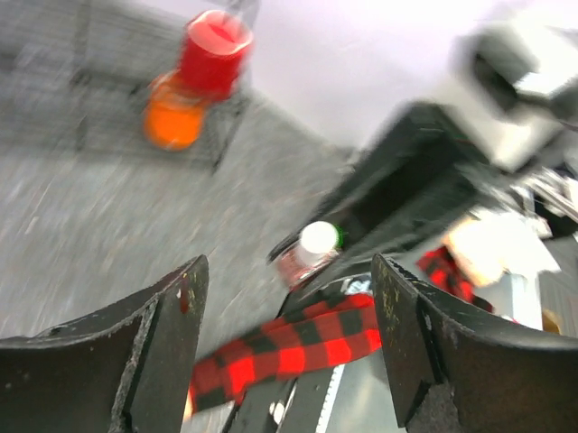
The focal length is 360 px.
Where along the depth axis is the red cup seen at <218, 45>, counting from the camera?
Roughly 45.9 centimeters.
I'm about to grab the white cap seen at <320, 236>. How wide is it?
That'd be about 1.6 centimeters.
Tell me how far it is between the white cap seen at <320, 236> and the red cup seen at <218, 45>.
Just about 38.5 centimeters.
